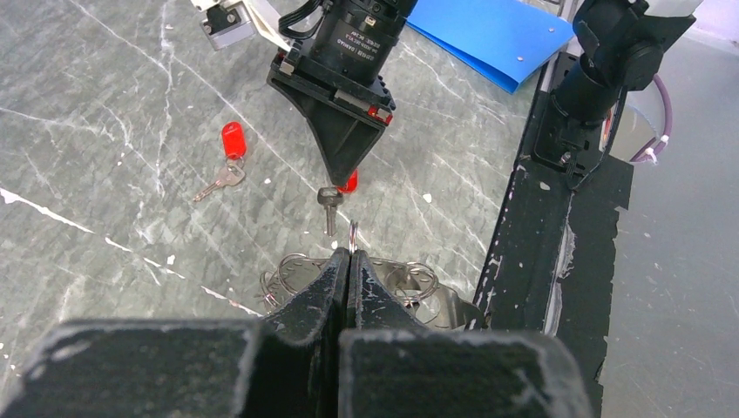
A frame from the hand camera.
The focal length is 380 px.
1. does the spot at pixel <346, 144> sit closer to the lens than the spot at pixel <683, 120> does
yes
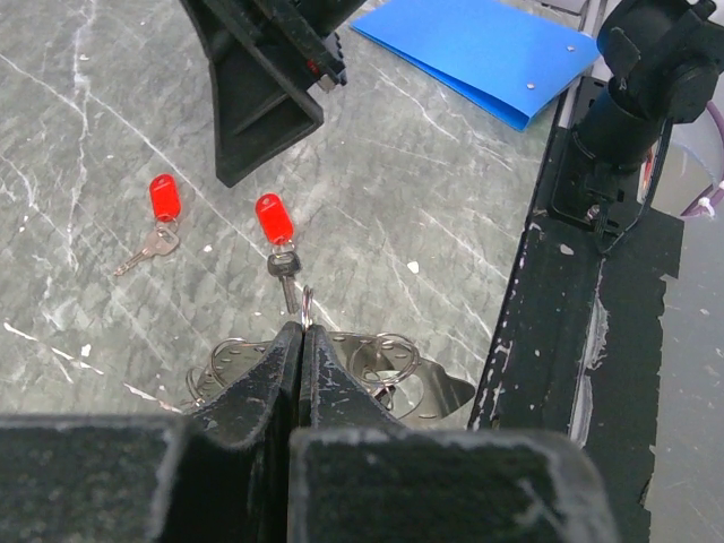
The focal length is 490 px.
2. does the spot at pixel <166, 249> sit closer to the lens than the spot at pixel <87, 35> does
yes
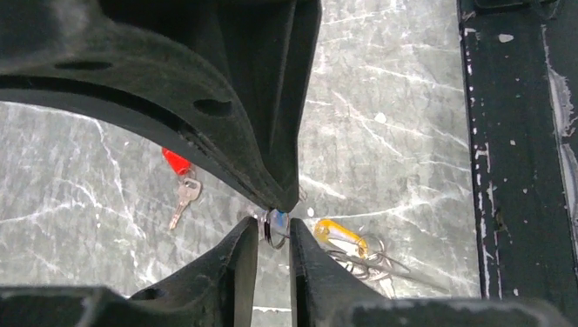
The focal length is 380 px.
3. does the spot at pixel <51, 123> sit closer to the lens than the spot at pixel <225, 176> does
no
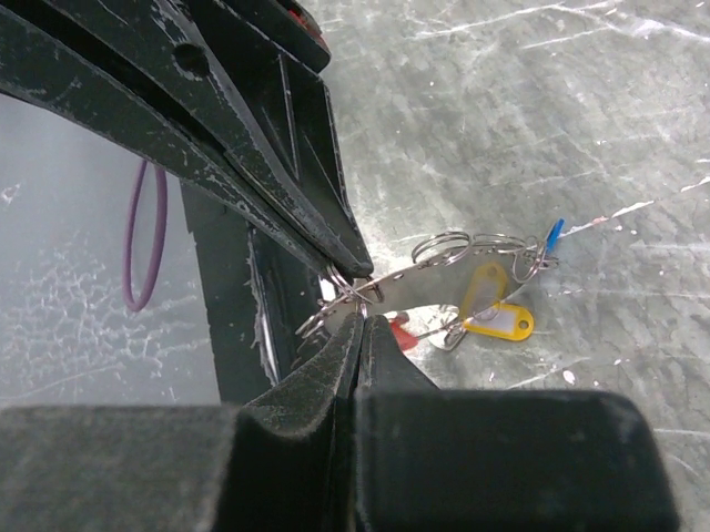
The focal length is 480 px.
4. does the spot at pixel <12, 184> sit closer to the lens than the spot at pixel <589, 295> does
no
